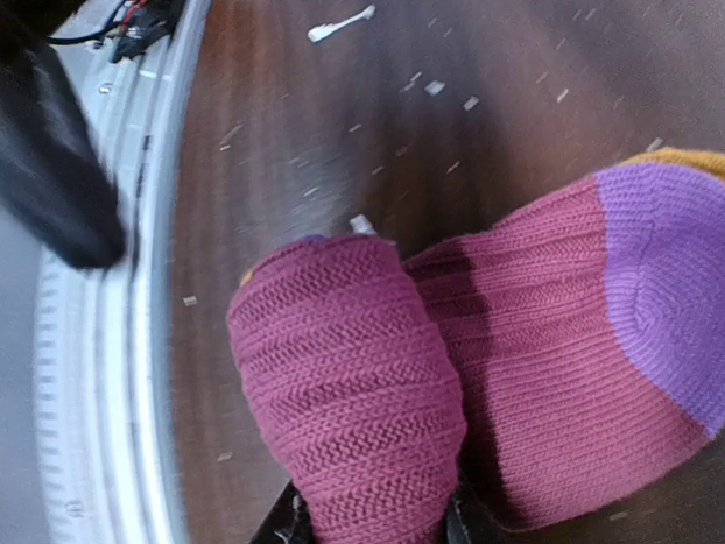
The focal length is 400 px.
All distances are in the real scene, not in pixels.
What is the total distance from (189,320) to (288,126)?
0.086 meters

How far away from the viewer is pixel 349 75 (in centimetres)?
14.2

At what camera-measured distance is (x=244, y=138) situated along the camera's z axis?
15.7cm

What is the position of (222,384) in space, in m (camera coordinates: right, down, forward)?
(-0.051, 0.041, 0.134)

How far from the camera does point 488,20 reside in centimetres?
12.4

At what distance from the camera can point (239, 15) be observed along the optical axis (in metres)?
0.187

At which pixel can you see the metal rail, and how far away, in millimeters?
(105, 376), 162 millimeters

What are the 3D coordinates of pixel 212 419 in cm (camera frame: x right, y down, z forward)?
(-5.5, 5.5, 13.3)

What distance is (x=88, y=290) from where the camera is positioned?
0.181 meters

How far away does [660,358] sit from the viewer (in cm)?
7.1

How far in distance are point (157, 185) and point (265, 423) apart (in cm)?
15.1

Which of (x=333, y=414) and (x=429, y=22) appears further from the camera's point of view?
(x=429, y=22)

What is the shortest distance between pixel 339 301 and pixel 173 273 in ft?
0.377

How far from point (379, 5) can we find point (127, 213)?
159 mm

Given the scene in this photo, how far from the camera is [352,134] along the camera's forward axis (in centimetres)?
13.5

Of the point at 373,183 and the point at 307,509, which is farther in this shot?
the point at 373,183

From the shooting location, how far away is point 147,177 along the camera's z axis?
0.180m

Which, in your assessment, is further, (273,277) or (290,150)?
(290,150)
